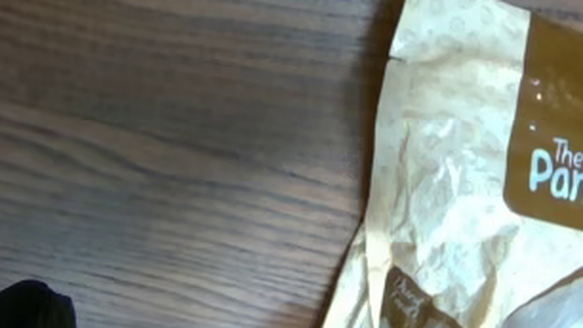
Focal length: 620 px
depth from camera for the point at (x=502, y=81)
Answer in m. 0.191
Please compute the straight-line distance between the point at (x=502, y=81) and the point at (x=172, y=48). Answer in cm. 10.8
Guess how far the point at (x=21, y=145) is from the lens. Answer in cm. 21.4
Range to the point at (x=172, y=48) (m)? 0.206
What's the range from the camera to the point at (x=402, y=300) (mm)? 221
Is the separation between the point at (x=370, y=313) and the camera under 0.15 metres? no
